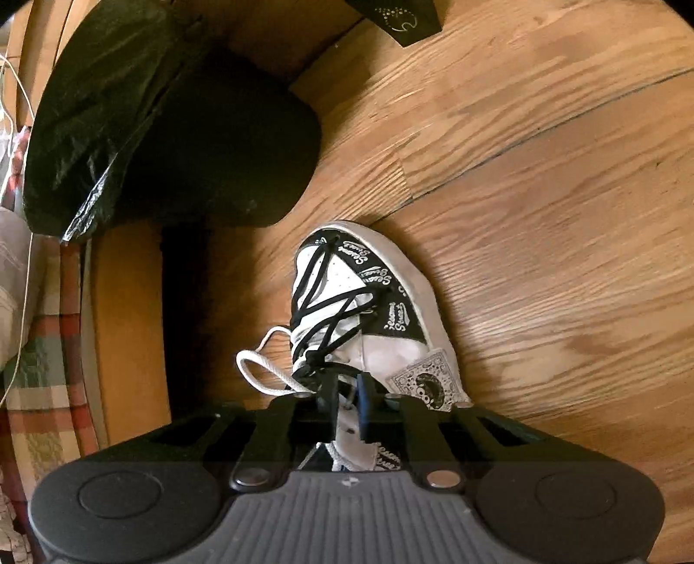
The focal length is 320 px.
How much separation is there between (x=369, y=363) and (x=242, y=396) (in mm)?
302

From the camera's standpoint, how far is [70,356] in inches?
12.18

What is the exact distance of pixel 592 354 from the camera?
0.153 metres

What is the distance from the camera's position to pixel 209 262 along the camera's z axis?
542 mm

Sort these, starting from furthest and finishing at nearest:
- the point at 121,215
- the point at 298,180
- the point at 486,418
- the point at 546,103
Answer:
the point at 298,180 > the point at 121,215 > the point at 546,103 > the point at 486,418

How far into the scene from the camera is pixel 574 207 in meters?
0.162

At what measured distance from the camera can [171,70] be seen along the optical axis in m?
0.169

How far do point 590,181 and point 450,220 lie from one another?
0.364 feet

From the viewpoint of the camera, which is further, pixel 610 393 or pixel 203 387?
pixel 203 387

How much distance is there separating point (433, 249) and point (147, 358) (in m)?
0.401

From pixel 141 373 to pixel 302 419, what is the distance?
1.322 feet

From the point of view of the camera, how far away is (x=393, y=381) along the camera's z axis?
0.609 feet

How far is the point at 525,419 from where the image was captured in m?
0.180

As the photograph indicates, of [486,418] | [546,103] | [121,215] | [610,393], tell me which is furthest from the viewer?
[121,215]

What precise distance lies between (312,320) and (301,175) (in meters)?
0.196

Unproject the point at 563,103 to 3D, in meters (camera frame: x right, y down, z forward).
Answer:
(0.156, -0.147, 0.159)

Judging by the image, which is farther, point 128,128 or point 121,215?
point 121,215

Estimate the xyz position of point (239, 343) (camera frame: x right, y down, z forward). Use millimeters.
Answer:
(-153, 51, 442)

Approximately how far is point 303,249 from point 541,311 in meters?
0.185

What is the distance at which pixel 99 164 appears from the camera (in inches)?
6.95

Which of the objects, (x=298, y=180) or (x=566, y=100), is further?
(x=298, y=180)

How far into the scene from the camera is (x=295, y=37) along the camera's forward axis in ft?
1.062

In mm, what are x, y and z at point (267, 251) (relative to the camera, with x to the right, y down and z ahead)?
(-102, -72, 402)
